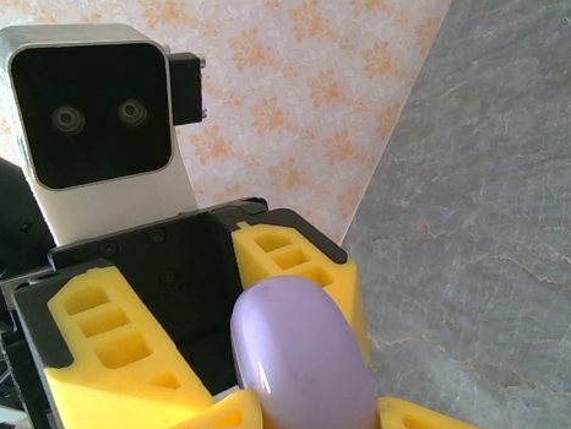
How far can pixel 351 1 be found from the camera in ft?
2.283

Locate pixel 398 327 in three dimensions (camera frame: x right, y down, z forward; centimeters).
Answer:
(12.6, 12.6, 51.6)

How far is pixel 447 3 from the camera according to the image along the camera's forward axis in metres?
0.725

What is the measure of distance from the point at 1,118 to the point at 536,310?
0.658 meters

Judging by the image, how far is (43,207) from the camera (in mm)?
155

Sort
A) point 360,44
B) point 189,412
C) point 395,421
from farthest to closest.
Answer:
1. point 360,44
2. point 189,412
3. point 395,421

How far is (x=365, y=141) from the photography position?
0.766 metres

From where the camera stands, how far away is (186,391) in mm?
100

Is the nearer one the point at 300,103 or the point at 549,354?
the point at 549,354

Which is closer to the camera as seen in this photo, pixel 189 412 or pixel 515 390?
pixel 189 412

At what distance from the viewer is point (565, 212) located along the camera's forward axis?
0.366 meters

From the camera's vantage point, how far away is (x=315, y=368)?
80 millimetres

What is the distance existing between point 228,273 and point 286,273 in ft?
0.126

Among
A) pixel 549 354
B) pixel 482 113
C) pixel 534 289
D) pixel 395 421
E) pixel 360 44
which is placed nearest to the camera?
pixel 395 421

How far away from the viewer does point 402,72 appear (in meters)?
0.745

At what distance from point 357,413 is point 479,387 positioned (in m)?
0.363

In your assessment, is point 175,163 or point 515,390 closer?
point 175,163

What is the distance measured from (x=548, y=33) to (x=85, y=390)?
0.509 meters

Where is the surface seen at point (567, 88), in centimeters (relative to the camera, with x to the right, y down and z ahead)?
(25.0, -11.2, 40.7)

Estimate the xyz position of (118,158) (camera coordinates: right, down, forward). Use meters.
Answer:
(-0.051, -0.017, 0.154)

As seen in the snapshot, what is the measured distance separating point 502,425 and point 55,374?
35.7 cm

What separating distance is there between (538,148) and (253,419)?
421mm

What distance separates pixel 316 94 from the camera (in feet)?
2.384
